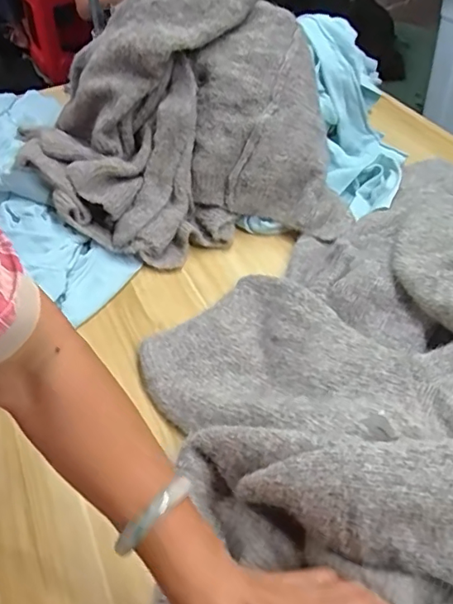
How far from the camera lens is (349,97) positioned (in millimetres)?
859

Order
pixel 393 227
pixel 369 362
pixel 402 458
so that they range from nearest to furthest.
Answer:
pixel 402 458 < pixel 369 362 < pixel 393 227

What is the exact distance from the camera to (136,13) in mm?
739

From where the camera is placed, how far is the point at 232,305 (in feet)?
2.24

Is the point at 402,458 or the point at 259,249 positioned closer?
the point at 402,458

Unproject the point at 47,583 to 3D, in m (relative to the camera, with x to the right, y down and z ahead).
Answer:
(-0.162, 0.255, 0.480)

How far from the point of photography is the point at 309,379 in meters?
0.56

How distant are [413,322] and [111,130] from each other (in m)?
0.52

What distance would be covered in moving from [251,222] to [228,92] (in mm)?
189

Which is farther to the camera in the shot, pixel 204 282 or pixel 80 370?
pixel 204 282

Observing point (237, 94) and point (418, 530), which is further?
point (237, 94)

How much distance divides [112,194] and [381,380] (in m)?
0.46

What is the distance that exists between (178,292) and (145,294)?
0.151 feet

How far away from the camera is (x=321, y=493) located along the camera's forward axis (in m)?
0.42

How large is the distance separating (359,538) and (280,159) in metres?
0.52

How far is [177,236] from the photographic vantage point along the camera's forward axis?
30.14 inches

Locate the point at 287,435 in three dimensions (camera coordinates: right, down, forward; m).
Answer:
(0.053, 0.115, 0.457)

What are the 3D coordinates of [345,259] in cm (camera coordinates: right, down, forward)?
(14.9, -5.4, 65.4)

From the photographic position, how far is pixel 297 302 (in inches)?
24.40

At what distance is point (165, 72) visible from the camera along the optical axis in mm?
751

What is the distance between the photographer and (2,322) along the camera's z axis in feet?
1.02

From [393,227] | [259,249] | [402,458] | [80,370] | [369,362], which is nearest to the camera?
[80,370]

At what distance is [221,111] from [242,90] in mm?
43
